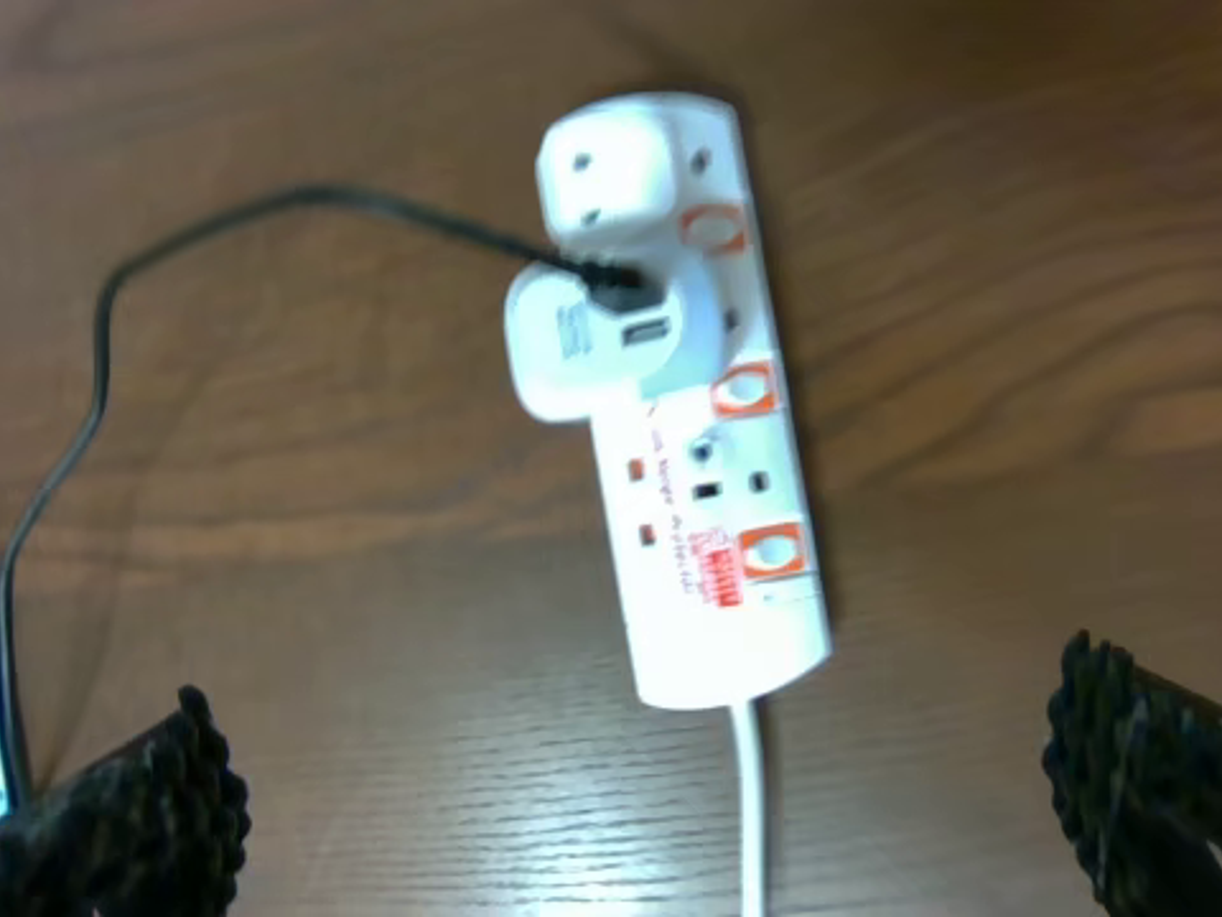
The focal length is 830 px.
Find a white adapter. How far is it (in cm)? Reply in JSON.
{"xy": [663, 370], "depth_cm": 24.5}
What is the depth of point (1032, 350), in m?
0.276
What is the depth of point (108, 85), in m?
0.362
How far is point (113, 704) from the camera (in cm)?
36.1
